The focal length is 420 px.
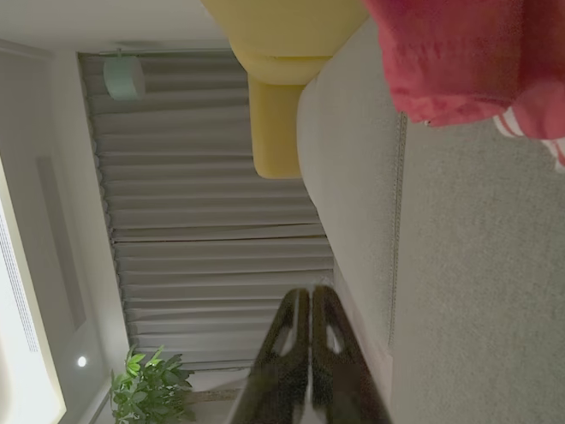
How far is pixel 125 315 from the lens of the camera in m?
4.03

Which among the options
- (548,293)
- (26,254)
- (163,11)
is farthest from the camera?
(26,254)

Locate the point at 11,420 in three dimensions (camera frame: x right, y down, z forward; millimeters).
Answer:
(-1835, 1400, 2756)

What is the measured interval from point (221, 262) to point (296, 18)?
3200 millimetres

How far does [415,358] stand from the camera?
327 mm

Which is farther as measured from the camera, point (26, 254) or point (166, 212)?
point (166, 212)

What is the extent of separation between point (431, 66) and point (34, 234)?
3.67 m

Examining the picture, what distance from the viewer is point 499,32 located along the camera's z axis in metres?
0.13

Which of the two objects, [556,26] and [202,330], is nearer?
[556,26]

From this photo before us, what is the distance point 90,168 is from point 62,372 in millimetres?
1714

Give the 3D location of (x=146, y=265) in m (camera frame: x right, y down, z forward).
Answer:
(-1.249, 0.497, 3.942)

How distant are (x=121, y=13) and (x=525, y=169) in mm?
2488

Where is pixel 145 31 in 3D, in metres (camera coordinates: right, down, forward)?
(-0.819, -1.078, 2.745)

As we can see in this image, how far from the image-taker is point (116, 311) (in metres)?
3.95

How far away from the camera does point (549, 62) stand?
13.6 centimetres

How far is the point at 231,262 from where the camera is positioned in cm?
393.4

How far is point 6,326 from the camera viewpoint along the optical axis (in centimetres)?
283.6

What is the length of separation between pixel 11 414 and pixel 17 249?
3.663 feet

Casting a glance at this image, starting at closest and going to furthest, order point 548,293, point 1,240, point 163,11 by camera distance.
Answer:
point 548,293 → point 163,11 → point 1,240

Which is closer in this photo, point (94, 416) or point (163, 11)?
point (163, 11)

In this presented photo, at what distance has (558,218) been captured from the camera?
16.0cm

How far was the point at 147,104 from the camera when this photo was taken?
365.7 cm

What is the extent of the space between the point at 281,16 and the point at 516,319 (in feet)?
2.78
